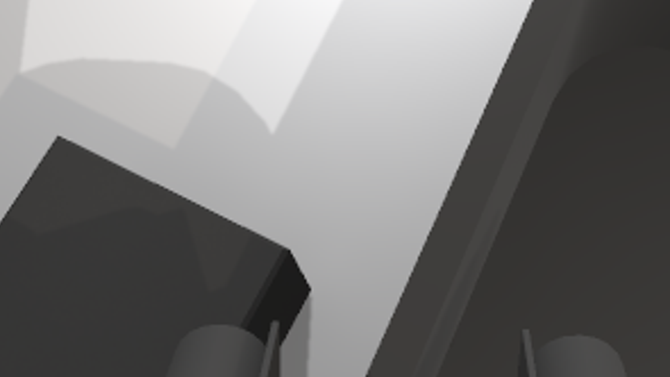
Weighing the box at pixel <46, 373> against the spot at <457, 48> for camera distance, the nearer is the box at pixel <46, 373>.
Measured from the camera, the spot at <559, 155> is 184 mm away.
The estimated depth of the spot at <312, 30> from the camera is 200 mm.
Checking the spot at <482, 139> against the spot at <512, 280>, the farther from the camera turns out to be the spot at <512, 280>.
